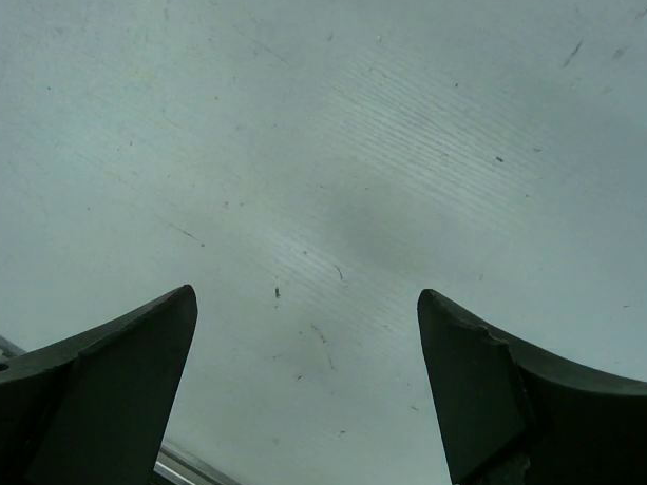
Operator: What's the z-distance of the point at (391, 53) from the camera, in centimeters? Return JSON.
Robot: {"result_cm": 24.8}
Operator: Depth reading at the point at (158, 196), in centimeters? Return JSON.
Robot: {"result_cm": 28.5}
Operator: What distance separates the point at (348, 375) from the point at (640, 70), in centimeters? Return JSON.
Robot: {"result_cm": 25.2}
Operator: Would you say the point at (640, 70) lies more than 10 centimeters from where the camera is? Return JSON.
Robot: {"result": true}
